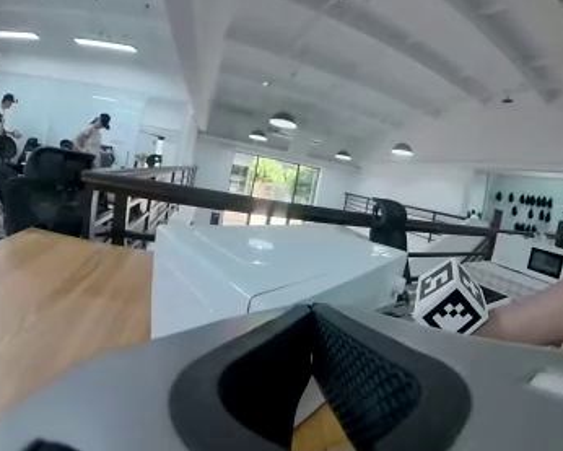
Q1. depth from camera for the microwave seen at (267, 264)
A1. 1.2 feet from the camera.

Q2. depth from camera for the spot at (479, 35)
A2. 7.5 feet from the camera.

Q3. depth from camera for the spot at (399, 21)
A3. 8.6 feet from the camera.

